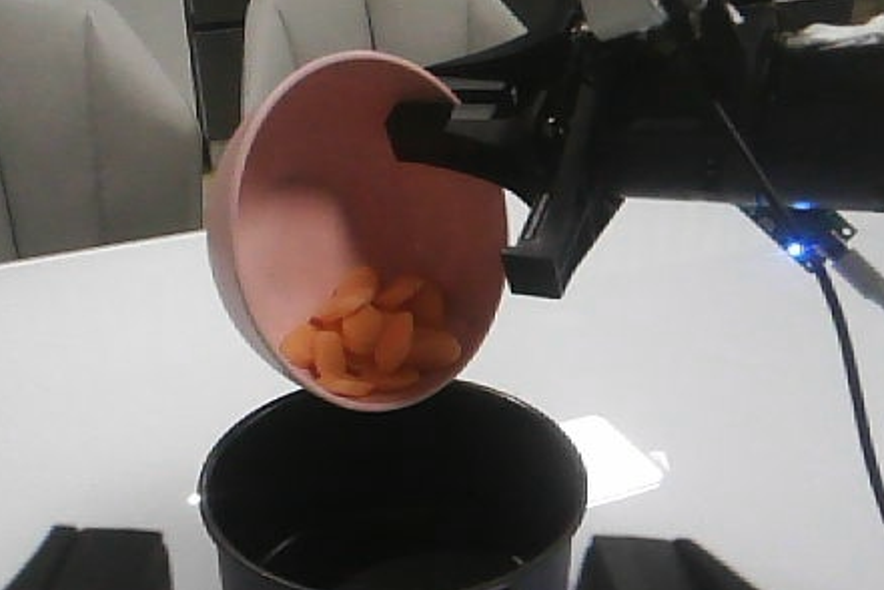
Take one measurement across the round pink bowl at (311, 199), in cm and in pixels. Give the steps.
Real size ~ 12.7 cm
Edges: (280, 85), (435, 389)
Apparent size = sqrt((435 - 280)**2 + (389 - 85)**2) = 341 px
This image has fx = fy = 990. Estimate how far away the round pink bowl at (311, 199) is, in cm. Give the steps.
Depth = focal length * real size / apparent size = 990 * 12.7 / 341 = 36.9 cm
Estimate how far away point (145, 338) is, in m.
0.739
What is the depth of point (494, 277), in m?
0.403
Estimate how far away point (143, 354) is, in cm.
71.8
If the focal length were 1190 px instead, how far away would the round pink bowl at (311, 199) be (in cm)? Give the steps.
Depth = focal length * real size / apparent size = 1190 * 12.7 / 341 = 44.3 cm
